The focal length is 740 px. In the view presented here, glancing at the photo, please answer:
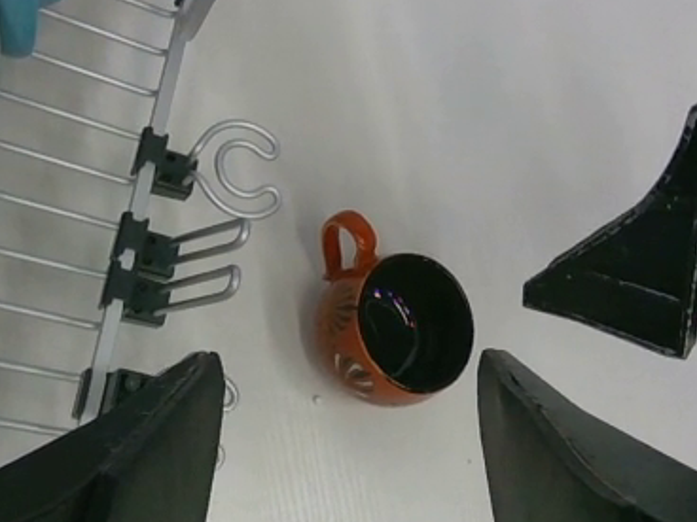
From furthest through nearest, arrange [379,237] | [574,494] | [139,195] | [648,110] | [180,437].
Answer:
[648,110]
[379,237]
[139,195]
[180,437]
[574,494]

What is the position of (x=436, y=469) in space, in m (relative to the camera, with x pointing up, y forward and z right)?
(-0.123, 0.433, 0.052)

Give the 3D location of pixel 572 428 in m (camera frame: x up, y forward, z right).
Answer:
(-0.023, 0.100, 0.030)

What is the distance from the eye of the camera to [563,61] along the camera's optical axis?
0.563 m

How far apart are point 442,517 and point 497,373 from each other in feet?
1.065

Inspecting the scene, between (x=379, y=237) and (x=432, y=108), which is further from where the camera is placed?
(x=432, y=108)

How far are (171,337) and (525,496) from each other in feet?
0.979

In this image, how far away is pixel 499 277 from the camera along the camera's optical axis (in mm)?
487

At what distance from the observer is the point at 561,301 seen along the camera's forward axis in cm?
33.7

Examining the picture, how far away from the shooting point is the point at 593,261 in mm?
323

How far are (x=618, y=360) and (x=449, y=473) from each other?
0.531 ft

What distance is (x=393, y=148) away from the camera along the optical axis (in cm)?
47.3

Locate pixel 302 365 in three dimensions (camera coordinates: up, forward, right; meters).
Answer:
(-0.058, 0.410, -0.026)

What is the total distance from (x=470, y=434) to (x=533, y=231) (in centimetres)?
14.9

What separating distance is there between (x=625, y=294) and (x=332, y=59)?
0.803 feet

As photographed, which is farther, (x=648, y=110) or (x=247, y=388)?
(x=648, y=110)

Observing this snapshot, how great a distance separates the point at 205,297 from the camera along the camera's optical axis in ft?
0.948

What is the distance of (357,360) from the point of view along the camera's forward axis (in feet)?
1.209

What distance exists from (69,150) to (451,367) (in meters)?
0.230

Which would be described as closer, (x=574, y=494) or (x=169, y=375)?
(x=574, y=494)

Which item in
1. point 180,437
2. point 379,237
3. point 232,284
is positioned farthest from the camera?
point 379,237

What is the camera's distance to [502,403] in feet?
0.410

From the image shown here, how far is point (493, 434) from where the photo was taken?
133mm
